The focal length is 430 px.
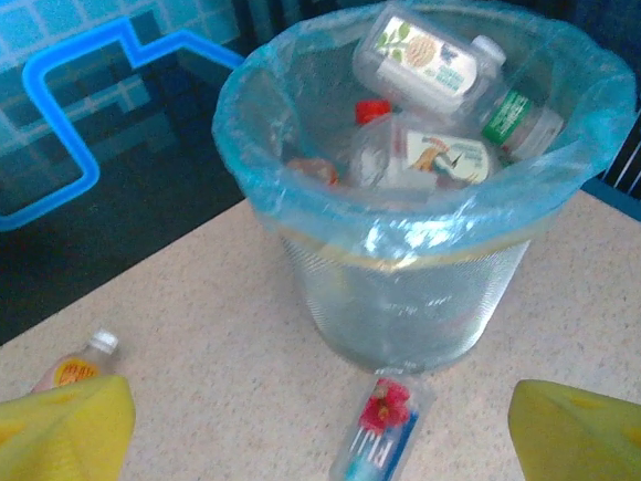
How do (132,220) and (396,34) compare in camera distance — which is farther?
(132,220)

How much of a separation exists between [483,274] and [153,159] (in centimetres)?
41.4

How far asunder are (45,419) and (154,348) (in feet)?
1.598

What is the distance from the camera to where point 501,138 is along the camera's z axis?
13.06 inches

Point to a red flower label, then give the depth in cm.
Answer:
[379,445], 37.4 cm

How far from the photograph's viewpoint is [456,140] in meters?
0.317

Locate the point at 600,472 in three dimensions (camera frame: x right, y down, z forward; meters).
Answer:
(0.042, 0.035, 0.065)

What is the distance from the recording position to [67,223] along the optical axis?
0.509 m

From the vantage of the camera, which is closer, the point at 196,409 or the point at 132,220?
the point at 196,409

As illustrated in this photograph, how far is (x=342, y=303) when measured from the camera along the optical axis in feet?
1.189

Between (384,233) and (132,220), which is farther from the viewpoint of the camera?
(132,220)

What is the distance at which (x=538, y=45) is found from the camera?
33.3 cm

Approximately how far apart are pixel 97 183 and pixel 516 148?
1.475 ft

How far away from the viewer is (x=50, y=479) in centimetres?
6.7

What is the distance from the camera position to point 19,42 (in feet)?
1.258

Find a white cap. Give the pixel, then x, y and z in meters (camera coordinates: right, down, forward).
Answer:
(104, 341), at (-0.244, 0.113, 0.477)

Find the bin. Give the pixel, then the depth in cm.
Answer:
[401, 300], 32.4 cm

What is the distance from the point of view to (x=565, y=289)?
50.7 cm

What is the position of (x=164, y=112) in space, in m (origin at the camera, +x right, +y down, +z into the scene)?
(-0.185, -0.152, 0.505)

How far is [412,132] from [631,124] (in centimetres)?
12.8
